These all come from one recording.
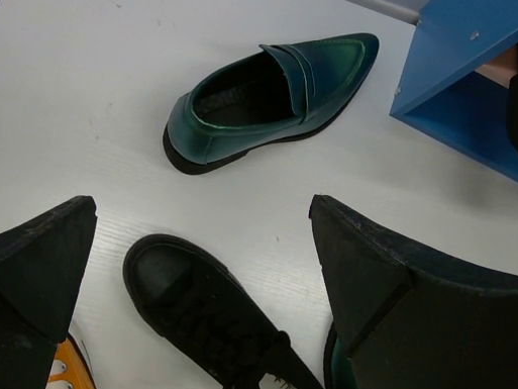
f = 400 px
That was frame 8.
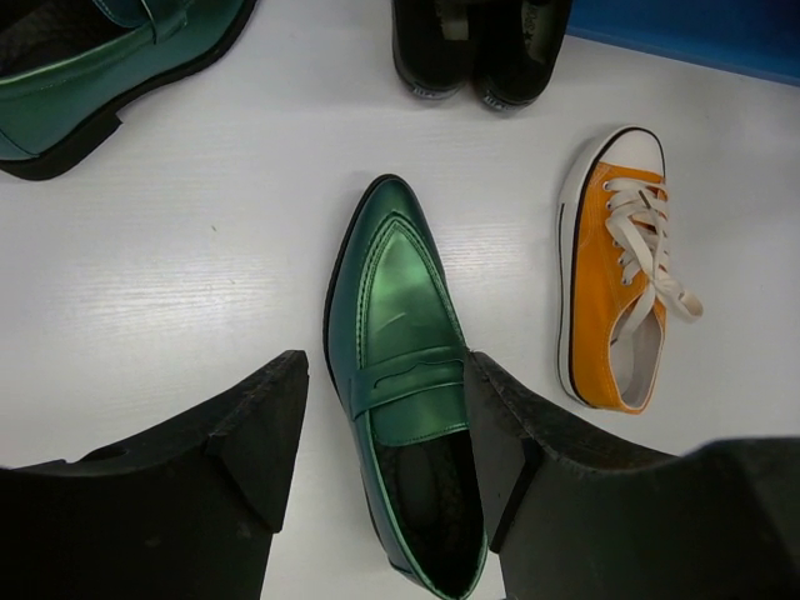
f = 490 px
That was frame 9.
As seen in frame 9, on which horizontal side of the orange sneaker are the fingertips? left
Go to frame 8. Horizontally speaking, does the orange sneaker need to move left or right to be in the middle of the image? right
